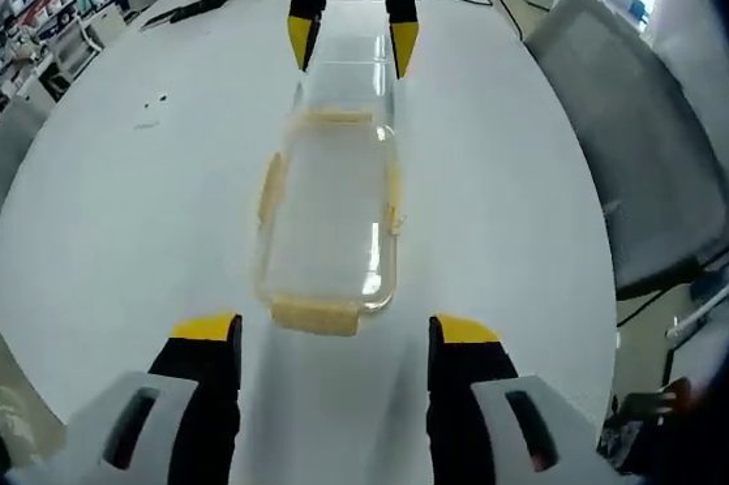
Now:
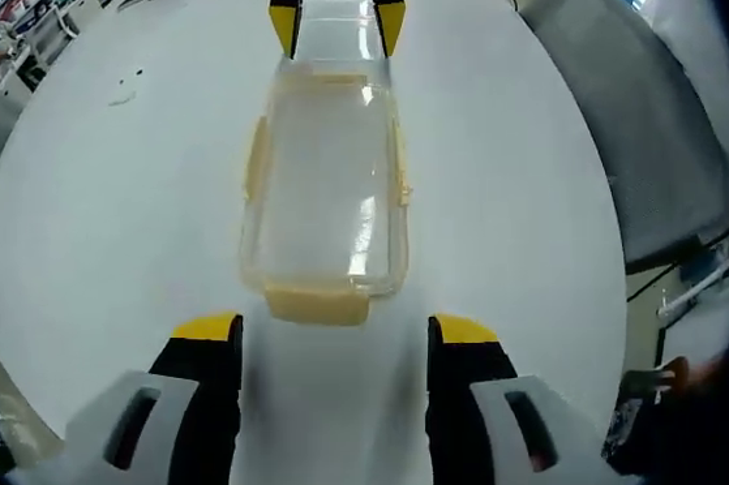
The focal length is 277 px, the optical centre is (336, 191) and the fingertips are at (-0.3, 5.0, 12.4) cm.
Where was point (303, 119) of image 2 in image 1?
[313, 154]
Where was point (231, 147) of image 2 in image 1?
[248, 178]
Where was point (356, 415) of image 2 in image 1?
[359, 419]
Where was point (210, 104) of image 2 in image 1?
[230, 136]
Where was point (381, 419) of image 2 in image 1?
[383, 422]
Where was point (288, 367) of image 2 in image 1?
[293, 371]
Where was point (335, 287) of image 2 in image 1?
[332, 303]
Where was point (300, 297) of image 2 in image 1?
[301, 311]
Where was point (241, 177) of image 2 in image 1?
[256, 206]
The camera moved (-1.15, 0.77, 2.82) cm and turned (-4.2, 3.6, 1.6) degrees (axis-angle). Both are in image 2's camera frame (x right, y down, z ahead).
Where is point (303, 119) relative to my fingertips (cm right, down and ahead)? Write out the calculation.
Same point in image 1: (313, 154)
Lens distortion: too large to triangulate
Estimated depth ≈ 22.7 cm
Right of the camera ≈ -2.8 cm
Down from the camera ≈ -6.1 cm
Offset = (right, down, depth) − fingertips = (-2.8, -6.1, 22.7) − (-0.3, 5.0, 12.4) = (-2.5, -11.1, 10.3) cm
Would the fingertips close on that exact spot? no
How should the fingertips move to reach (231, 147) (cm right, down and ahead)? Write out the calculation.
Same point in image 1: (248, 178)
Lens distortion: too large to triangulate
Estimated depth ≈ 22.0 cm
Right of the camera ≈ -8.8 cm
Down from the camera ≈ -3.7 cm
Offset = (right, down, depth) − fingertips = (-8.8, -3.7, 22.0) − (-0.3, 5.0, 12.4) = (-8.5, -8.7, 9.6) cm
Would the fingertips close on that exact spot? no
